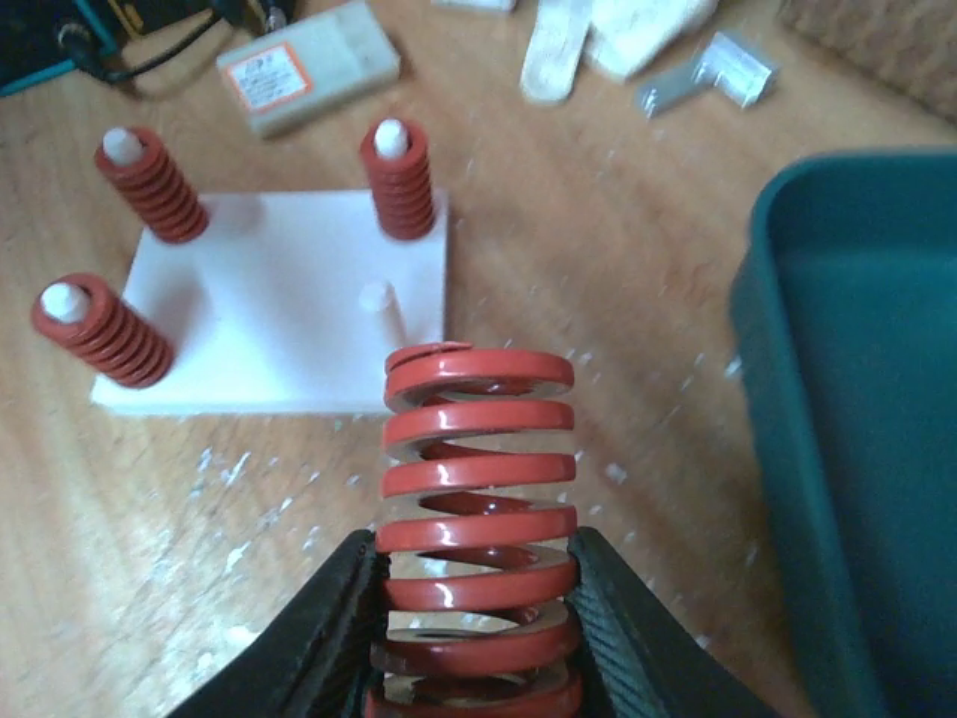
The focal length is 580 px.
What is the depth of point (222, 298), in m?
0.284
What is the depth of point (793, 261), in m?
0.287
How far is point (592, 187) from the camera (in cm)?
32.3
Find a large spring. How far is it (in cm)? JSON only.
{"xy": [510, 672], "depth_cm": 6.9}
